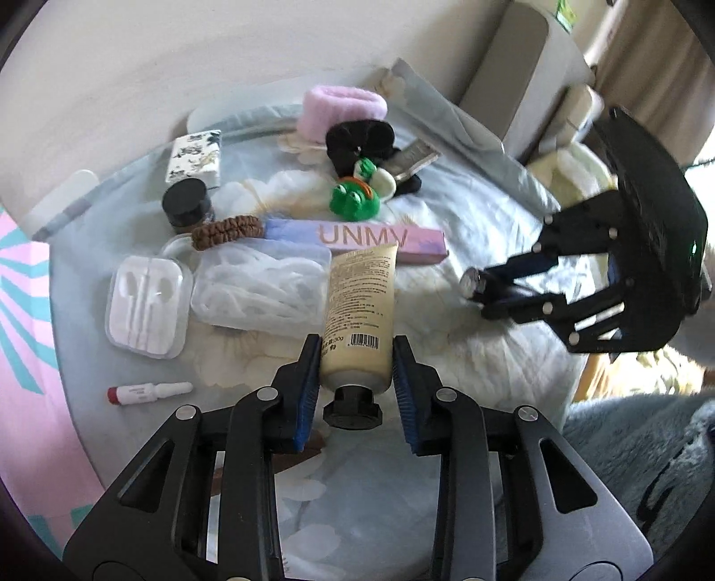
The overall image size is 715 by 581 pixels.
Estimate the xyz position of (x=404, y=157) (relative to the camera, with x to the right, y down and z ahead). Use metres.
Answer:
(0.038, -0.108, 0.214)

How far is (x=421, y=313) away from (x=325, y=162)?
15.9cm

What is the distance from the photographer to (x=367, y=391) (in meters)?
0.099

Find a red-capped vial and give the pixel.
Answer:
[148, 392]

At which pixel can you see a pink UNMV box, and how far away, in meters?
(358,239), 0.185 meters

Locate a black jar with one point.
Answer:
(188,206)

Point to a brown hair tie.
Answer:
[228, 233]

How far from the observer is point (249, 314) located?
5.95 inches

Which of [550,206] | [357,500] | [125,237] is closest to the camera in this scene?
[357,500]

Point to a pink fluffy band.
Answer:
[344,112]

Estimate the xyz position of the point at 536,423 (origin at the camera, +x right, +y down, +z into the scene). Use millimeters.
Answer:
(52, 40, 61)

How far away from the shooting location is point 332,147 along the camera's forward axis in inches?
8.46

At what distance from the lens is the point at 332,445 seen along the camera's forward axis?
5.28 inches

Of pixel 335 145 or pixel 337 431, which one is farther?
pixel 335 145

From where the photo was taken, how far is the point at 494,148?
0.848ft

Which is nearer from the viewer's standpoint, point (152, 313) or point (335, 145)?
point (152, 313)

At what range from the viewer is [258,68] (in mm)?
180

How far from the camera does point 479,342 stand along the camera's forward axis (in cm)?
18.2

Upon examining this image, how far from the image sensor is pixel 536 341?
0.626 feet

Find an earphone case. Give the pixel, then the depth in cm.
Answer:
[148, 309], 13.2 cm

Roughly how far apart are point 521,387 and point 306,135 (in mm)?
288

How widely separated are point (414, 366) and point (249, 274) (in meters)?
0.112
